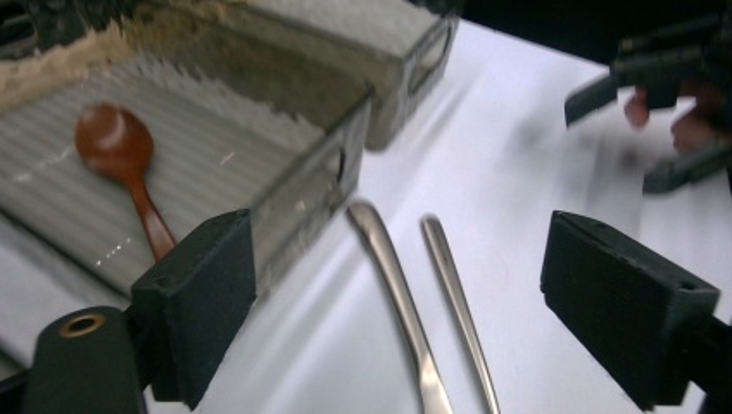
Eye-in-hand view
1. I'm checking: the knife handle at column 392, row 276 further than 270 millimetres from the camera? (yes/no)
No.
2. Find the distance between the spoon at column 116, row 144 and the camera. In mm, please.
Approx. 231 millimetres.
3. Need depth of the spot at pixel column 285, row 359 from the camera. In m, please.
Approx. 0.179 metres.
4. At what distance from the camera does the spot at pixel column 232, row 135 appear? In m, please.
Approx. 0.275 metres.
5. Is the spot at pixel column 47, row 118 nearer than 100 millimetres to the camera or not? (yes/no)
No.
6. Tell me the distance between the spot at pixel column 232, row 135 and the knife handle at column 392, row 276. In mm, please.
Approx. 159 millimetres.
